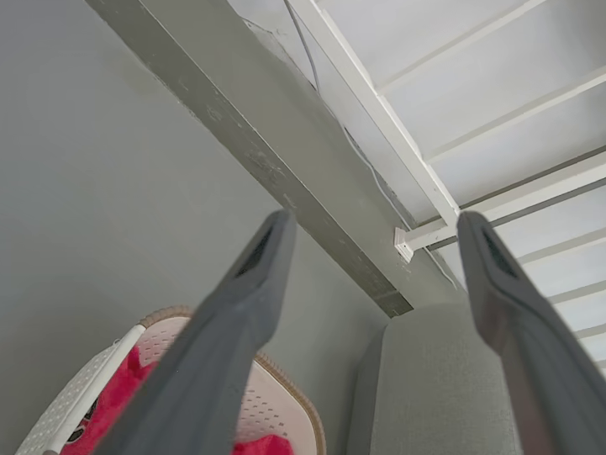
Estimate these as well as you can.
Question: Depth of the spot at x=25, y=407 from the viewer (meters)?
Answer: 0.427 m

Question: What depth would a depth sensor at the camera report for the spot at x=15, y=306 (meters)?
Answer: 0.452 m

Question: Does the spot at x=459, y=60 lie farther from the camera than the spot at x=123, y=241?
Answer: yes

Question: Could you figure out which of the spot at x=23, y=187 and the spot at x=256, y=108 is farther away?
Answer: the spot at x=256, y=108

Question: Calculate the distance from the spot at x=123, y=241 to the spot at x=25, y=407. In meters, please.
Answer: 0.210 m

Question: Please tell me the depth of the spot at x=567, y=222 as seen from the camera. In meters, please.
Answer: 1.059 m

